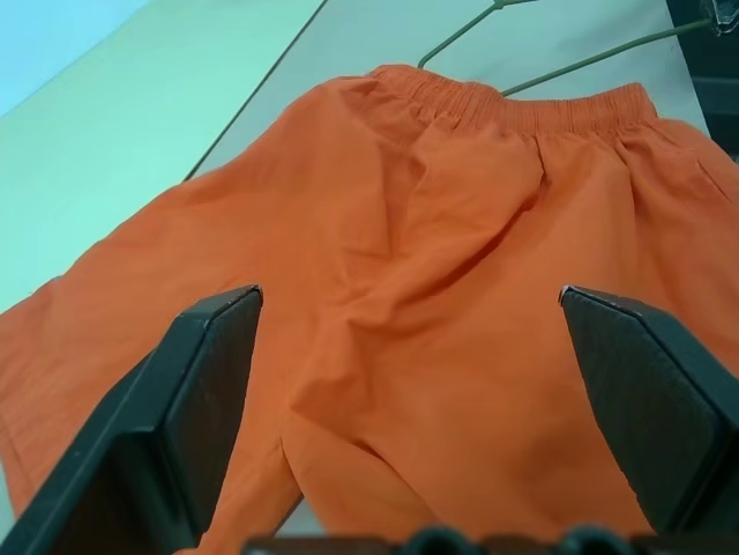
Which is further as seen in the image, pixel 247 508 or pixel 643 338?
pixel 247 508

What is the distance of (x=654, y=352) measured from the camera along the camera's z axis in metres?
0.07

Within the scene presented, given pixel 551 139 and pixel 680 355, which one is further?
pixel 551 139

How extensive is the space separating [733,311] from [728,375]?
0.538ft

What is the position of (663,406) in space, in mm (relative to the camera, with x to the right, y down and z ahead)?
(46, 20, 70)

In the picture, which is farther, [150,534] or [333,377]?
[333,377]

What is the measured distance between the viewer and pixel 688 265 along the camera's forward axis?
8.29 inches

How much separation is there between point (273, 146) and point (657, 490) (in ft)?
0.91

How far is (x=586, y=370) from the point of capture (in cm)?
9.5

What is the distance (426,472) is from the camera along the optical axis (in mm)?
172

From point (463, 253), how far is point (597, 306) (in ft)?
0.45

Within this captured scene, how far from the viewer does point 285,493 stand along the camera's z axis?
193 millimetres

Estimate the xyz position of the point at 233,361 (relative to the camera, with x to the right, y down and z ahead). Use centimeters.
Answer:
(-2.5, 1.5, 8.4)

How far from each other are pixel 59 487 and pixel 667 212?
265 millimetres

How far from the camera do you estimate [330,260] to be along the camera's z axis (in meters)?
0.26

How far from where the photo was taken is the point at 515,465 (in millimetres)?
165

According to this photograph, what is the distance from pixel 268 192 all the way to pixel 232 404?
22.5 centimetres

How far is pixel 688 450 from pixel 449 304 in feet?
0.51

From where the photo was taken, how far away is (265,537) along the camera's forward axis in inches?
1.95

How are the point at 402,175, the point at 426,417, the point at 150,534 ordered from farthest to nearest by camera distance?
the point at 402,175 → the point at 426,417 → the point at 150,534

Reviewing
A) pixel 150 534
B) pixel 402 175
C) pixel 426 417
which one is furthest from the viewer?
pixel 402 175

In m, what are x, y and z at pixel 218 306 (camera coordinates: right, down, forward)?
(-0.027, 0.005, 0.083)

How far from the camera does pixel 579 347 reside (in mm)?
99
